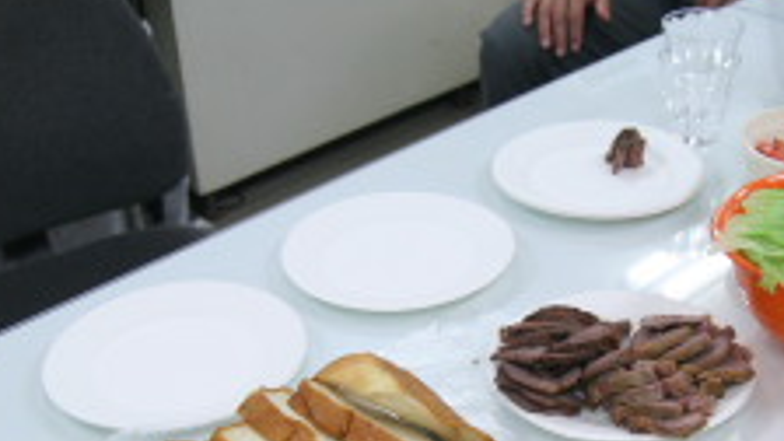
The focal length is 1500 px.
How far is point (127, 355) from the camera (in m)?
1.14
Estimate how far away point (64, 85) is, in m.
1.52
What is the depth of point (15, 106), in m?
1.50
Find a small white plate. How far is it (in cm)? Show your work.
Location: (173, 355)
Edge pixels: (43, 383), (306, 330)
Apparent span = sqrt((306 - 43)^2 + (383 - 330)^2) = 268 px
True span ≈ 20.4 cm
Depth = focal length * true span / apparent span = 1500 * 20.4 / 268 = 114.2 cm
